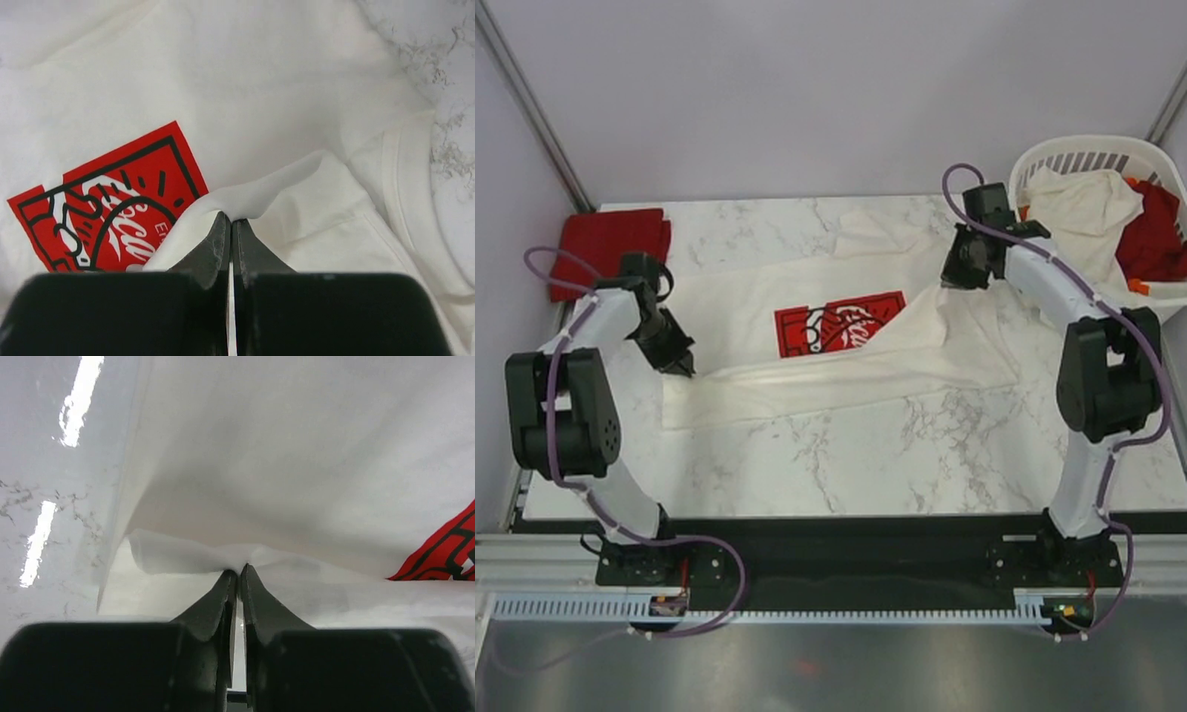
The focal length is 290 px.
deeper of the red graphic located at (111, 215) and the point at (359, 81) = red graphic located at (111, 215)
depth at the point at (282, 206) (millimeters) = 222
the point at (173, 115) distance from lens (millimeters) = 242
depth offset the point at (216, 102) relative to the point at (449, 124) (millimeters) = 42
camera depth of the point at (397, 194) (millimeters) = 208
sensor-to-point at (64, 56) distance (millimeters) = 255
Euclidean the red graphic located at (111, 215)–the point at (216, 102) (millimeters) = 164
distance from the point at (359, 81) to the point at (173, 115) (millimeters) = 144
